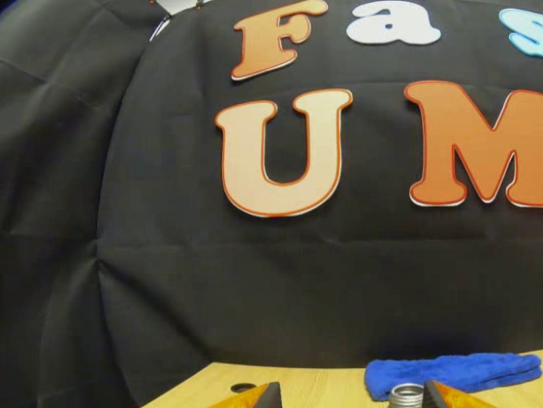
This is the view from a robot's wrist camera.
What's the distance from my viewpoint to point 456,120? Depth: 529 millimeters.
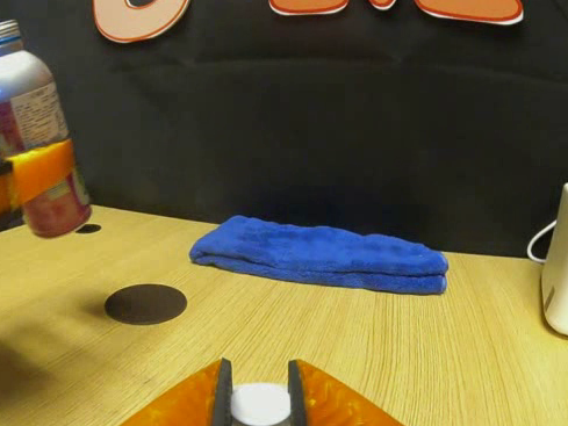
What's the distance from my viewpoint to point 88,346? Depth: 321 millimeters.
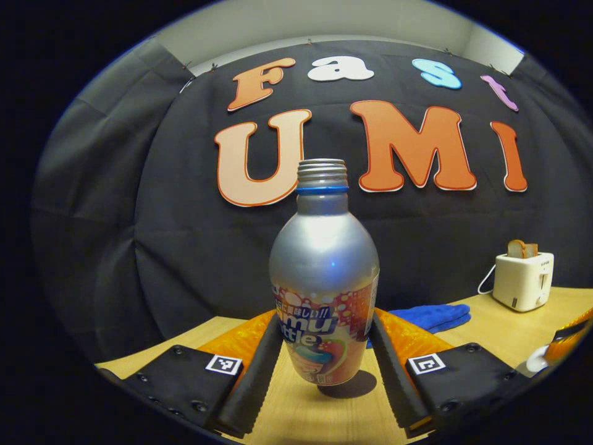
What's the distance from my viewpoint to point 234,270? Depth: 529 millimeters.
